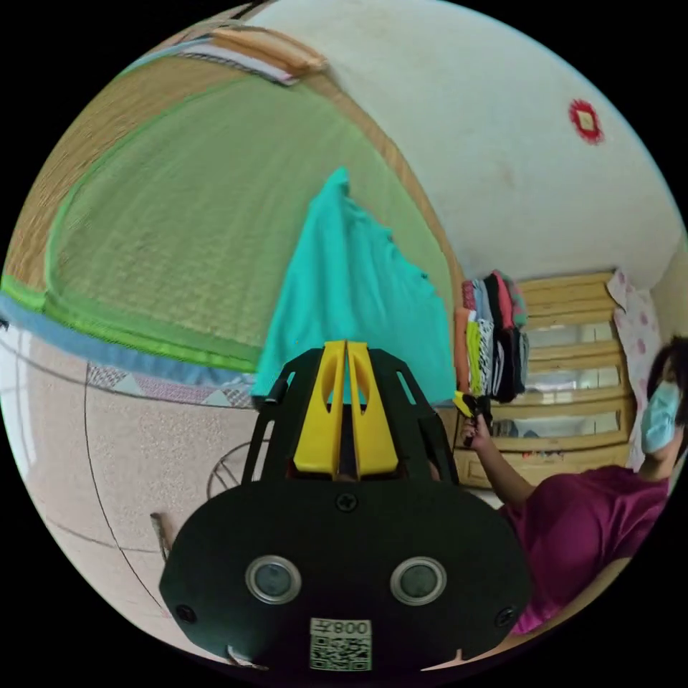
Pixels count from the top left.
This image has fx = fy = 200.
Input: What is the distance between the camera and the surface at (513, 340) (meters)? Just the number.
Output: 1.427
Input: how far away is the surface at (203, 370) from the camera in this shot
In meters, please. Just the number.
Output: 0.240
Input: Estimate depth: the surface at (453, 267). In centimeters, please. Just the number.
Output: 157.9
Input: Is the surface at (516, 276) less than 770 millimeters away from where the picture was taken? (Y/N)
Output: N
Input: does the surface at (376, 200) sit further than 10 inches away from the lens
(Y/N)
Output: Y
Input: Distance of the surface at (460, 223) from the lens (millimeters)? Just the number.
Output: 1398
